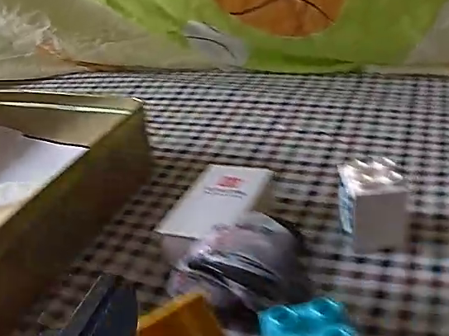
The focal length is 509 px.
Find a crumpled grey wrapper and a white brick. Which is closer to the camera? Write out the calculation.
Crumpled grey wrapper: at (238, 261), depth ≈ 20.2 cm
White brick: at (374, 208), depth ≈ 26.0 cm
Compare the depths: 20.2 < 26.0
Answer: crumpled grey wrapper
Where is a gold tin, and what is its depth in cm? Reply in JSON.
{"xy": [97, 187], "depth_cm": 29.0}
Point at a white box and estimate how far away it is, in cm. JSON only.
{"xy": [217, 204], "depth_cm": 27.1}
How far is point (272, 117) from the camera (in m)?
0.433
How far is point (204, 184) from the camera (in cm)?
29.2
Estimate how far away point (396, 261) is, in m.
0.263
